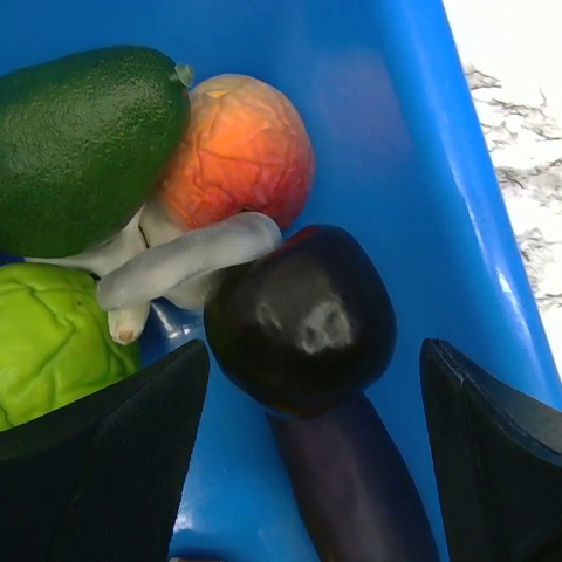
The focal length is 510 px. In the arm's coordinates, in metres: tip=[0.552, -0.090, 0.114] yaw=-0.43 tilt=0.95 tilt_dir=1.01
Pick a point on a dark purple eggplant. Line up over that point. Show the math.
Dark purple eggplant: pixel (301, 315)
Where the gripper would land: (313, 350)
Error right in the picture ≈ -0.004 m
Error up in the picture ≈ 0.010 m
Picture right, in the arm's axes = (cos(yaw), sin(yaw)) = (cos(-0.43), sin(-0.43)) = (0.909, -0.417)
Picture up, in the arm's axes = (-sin(yaw), cos(yaw)) = (0.417, 0.909)
Move = error right · picture right + error up · picture up = -0.004 · (0.909, -0.417) + 0.010 · (0.417, 0.909) = (0.001, 0.011) m
Target = tip + move = (0.552, -0.090) + (0.001, 0.011) = (0.553, -0.079) m
Distance to move = √(0.001² + 0.011²) = 0.011 m
Lined up already (within 0.02 m)? 0.011 < 0.02, so yes
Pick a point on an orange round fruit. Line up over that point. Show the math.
Orange round fruit: pixel (239, 169)
Where the gripper would land: (313, 350)
Error right in the picture ≈ -0.022 m
Error up in the picture ≈ 0.059 m
Picture right, in the arm's axes = (cos(yaw), sin(yaw)) = (cos(-0.43), sin(-0.43)) = (0.909, -0.417)
Picture up, in the arm's axes = (-sin(yaw), cos(yaw)) = (0.417, 0.909)
Move = error right · picture right + error up · picture up = -0.022 · (0.909, -0.417) + 0.059 · (0.417, 0.909) = (0.005, 0.063) m
Target = tip + move = (0.552, -0.090) + (0.005, 0.063) = (0.557, -0.027) m
Distance to move = √(0.005² + 0.063²) = 0.063 m
Lined up already (within 0.02 m)? 0.063 ≥ 0.02, so no
